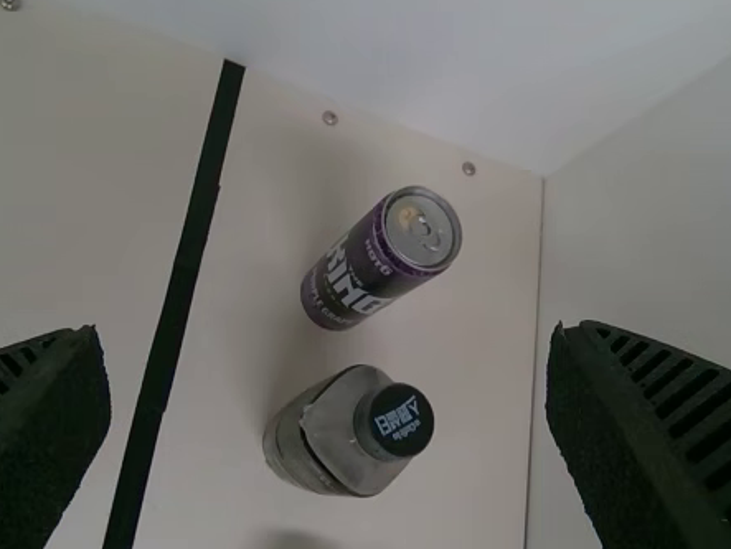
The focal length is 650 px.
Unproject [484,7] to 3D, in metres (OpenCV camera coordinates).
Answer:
(0.085, -0.191, 0.469)

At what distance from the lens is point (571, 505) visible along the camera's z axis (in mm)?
488

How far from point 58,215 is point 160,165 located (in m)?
0.08

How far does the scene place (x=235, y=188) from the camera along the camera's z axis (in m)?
0.52

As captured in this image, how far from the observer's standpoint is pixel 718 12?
0.44 m

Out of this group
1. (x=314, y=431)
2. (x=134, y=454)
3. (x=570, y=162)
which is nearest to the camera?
(x=314, y=431)

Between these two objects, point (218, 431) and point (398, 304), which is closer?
point (218, 431)

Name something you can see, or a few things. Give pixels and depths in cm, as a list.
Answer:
- upright bottle (324, 441): 35.4 cm

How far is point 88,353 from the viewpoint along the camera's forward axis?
0.10 m

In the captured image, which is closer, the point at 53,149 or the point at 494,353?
the point at 53,149

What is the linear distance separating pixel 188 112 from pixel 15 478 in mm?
479

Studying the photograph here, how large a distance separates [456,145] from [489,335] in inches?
7.20

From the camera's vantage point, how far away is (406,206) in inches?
15.33

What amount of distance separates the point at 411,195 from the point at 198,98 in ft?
0.75

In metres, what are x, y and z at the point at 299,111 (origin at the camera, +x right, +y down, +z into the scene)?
(-0.056, -0.139, 0.560)

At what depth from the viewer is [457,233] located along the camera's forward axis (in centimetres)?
39.7

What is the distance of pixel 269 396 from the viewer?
47.5cm

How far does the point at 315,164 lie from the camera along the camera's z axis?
0.55 m
